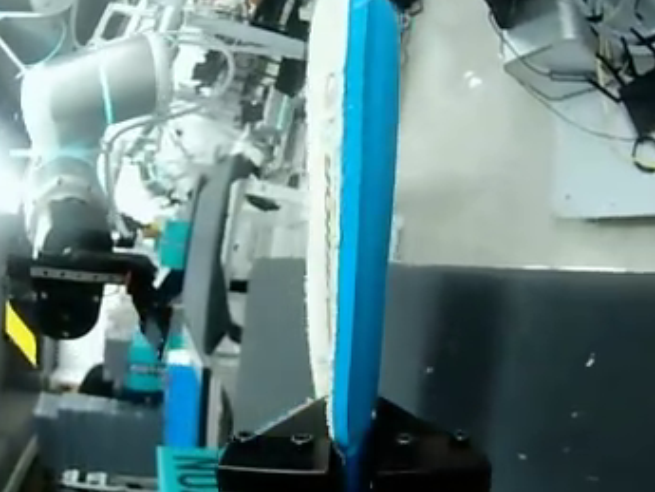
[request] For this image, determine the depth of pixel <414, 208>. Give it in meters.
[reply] 1.554 m
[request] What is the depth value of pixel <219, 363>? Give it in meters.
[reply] 1.408 m
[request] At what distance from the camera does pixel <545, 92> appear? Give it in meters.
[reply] 0.840 m
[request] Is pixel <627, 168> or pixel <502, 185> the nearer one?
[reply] Pixel <627, 168>
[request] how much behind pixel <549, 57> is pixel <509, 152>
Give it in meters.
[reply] 0.419 m
